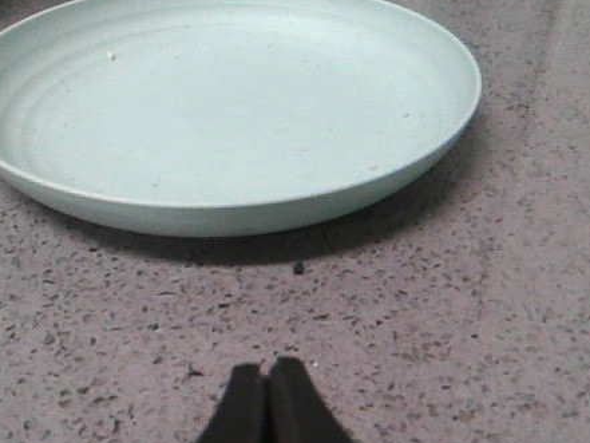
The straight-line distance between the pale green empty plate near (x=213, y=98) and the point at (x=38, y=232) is 4.1 inches.
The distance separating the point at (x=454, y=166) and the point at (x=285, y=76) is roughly 3.7 inches.
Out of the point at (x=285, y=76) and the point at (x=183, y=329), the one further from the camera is the point at (x=285, y=76).
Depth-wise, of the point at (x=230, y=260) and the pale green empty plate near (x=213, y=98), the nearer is the point at (x=230, y=260).
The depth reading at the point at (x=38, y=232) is 8.5 inches.
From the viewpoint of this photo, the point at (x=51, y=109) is 10.8 inches away.
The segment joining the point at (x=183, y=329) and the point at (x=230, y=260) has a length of 1.2 inches.
